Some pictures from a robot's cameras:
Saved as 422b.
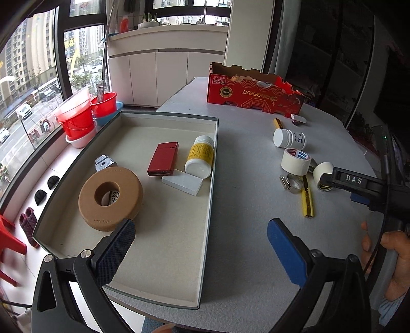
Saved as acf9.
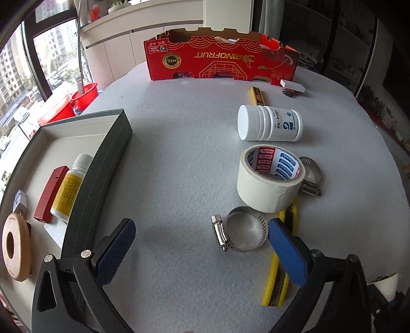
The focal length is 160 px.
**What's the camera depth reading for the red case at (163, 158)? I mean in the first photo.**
The red case at (163, 158) has a depth from the camera of 0.212m.

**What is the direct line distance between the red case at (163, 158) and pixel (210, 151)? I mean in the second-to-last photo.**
The real-world distance between the red case at (163, 158) and pixel (210, 151) is approximately 0.066m.

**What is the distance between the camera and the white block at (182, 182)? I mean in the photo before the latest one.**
The z-distance from the camera to the white block at (182, 182) is 0.198m.

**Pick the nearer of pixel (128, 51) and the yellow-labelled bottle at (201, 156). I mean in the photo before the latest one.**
Comparing how far pixel (128, 51) and the yellow-labelled bottle at (201, 156) are from the camera, the nearer is the yellow-labelled bottle at (201, 156).

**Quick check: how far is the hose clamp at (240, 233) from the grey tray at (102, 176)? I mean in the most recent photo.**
The straight-line distance between the hose clamp at (240, 233) and the grey tray at (102, 176) is 0.128m.

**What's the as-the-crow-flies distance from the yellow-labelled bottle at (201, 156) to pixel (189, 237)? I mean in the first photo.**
Measured in 3D, the distance from the yellow-labelled bottle at (201, 156) to pixel (189, 237) is 0.098m.

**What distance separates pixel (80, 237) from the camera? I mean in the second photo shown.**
The photo places pixel (80, 237) at a depth of 0.089m.

